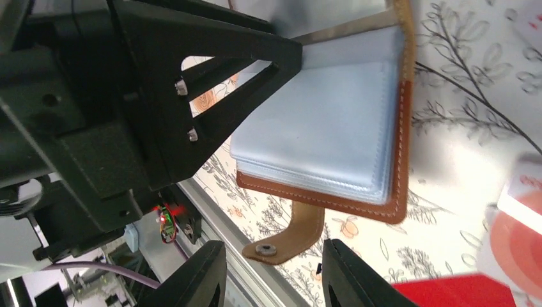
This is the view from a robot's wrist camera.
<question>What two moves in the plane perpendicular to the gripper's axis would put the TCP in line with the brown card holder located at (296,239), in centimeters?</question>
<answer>right: 0.9; down: 2.5</answer>
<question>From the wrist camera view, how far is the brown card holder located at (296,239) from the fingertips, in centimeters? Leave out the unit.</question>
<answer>4.4</answer>
